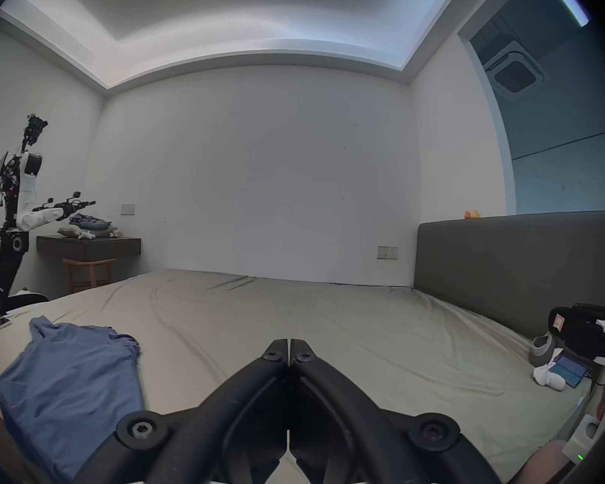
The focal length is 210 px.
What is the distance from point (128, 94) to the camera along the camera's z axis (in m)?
1.358

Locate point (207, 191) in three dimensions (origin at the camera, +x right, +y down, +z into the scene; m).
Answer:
(-0.702, -0.378, 1.448)

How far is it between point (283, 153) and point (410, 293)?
4.376ft

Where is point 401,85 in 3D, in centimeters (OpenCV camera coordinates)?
(95.5, -148.3, 152.7)

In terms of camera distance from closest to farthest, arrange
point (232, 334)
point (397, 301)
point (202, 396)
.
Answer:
point (202, 396) → point (232, 334) → point (397, 301)

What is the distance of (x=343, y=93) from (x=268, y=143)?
0.792 meters

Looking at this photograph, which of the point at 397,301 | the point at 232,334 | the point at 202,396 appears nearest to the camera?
the point at 202,396

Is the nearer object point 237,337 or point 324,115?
point 237,337

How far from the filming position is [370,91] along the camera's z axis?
4.950 feet

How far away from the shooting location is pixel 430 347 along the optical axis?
56.6cm

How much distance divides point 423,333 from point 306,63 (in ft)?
6.901

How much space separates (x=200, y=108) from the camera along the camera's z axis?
1.422 metres

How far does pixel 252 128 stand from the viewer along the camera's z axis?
1.456m

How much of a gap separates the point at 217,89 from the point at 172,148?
64.8 centimetres

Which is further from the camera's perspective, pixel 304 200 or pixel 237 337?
pixel 304 200

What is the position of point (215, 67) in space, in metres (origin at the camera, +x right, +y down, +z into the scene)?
(-0.768, -1.625, 1.417)

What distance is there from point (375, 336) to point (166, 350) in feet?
2.176

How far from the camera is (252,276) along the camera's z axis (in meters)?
1.476

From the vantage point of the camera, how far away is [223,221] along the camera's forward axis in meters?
1.462

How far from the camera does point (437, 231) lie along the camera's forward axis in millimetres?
1244

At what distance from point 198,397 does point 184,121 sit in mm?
1895

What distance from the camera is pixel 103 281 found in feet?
3.718

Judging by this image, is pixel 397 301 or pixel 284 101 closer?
pixel 397 301
